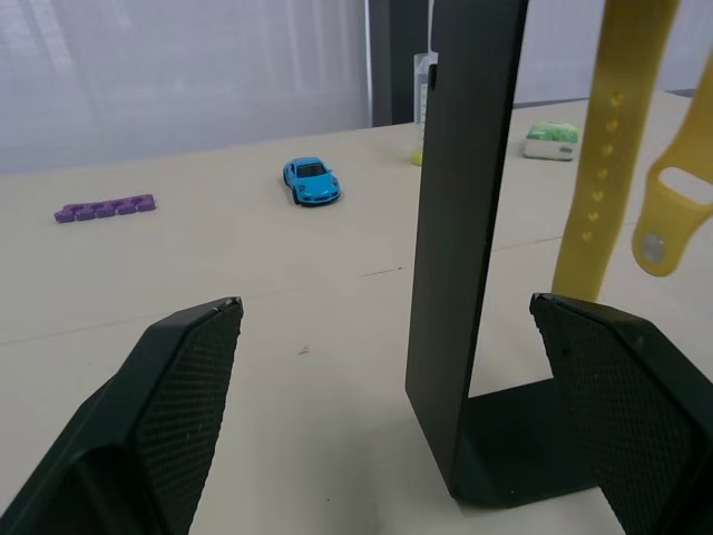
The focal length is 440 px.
Let me know the depth of the spot at 132,319. Answer in inches. Format: JSON
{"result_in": 11.2}

Camera distance of the spot at 359,29 (inches)? Format: JSON
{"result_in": 32.1}

How do the spot at 105,319 and the spot at 175,383 compare, which is closer to the camera? Format: JSON
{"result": "spot at 175,383"}

Is the spot at 631,448 nearer to the point the photo was taken from than the spot at 398,496? Format: JSON
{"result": true}

If I'm looking through this camera, how far away is the spot at 526,515 (inches)? Format: JSON
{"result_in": 6.2}

Measure the straight-line distance from the spot at 631,448 to the spot at 175,383. Answer in inches. Format: JSON
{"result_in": 2.9}

I'd like to know the distance between the spot at 359,29 and the spot at 132,319. Answer in inches. Format: JSON
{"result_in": 29.0}

The spot at 105,319 to the spot at 398,496, how far (inches)? Format: JSON
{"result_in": 8.8}

